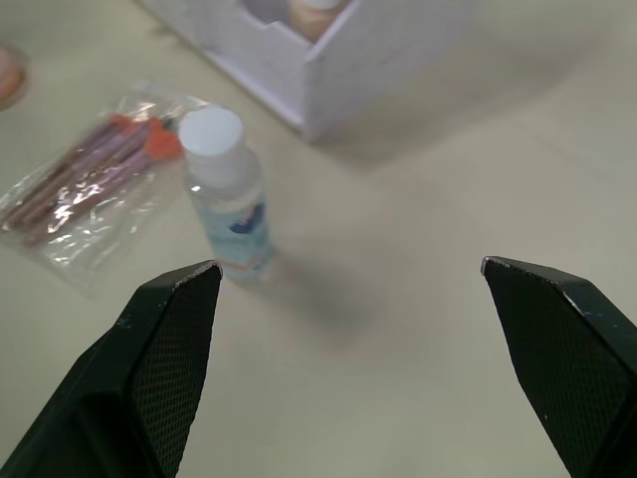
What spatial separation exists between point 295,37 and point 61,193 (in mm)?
167

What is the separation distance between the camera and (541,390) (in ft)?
0.253

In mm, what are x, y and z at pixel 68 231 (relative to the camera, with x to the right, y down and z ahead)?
(-146, -3, 223)

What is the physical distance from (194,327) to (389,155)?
0.208m

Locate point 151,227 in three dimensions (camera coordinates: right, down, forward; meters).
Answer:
(-0.098, -0.006, 0.227)

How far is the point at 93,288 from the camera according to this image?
0.684 ft

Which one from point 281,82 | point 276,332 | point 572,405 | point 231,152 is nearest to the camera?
point 572,405

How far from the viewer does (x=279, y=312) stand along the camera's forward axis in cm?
20.6

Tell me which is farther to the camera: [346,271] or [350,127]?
[350,127]

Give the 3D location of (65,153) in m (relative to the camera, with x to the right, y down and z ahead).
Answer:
(-0.165, -0.054, 0.249)

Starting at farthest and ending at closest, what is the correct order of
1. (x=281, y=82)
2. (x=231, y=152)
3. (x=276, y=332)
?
(x=281, y=82) > (x=276, y=332) > (x=231, y=152)

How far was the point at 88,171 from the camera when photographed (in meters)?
0.242

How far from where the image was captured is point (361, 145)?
0.870 ft

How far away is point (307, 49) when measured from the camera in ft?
0.690

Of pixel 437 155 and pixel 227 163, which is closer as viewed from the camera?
pixel 227 163

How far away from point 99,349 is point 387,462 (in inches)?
5.56

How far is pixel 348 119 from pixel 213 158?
16.3 cm

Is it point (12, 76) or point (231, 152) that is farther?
point (12, 76)

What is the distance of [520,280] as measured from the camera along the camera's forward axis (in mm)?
85

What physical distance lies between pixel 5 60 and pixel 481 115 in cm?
34.5

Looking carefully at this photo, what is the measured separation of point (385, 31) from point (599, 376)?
0.235 metres

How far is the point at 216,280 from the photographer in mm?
99

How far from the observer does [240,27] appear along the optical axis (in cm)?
24.6
